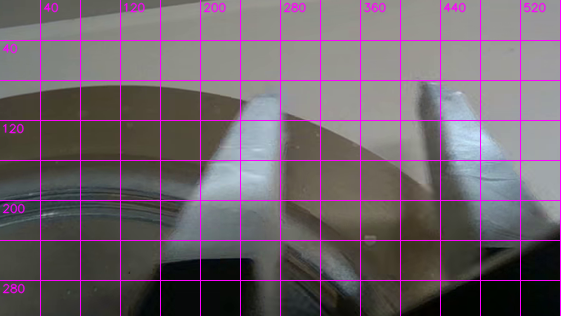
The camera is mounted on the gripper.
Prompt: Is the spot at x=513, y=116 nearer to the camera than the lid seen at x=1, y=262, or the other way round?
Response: the lid seen at x=1, y=262

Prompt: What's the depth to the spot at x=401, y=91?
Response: about 18.0 cm

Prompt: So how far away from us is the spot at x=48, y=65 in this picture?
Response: about 19.0 cm

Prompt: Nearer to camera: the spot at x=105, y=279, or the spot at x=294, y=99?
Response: the spot at x=105, y=279

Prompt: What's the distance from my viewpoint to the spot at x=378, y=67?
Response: about 18.6 cm

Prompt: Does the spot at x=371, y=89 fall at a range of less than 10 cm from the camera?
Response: no

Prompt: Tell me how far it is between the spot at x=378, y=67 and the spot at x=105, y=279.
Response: about 12.6 cm

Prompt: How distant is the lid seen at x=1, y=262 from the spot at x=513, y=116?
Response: about 18.5 cm

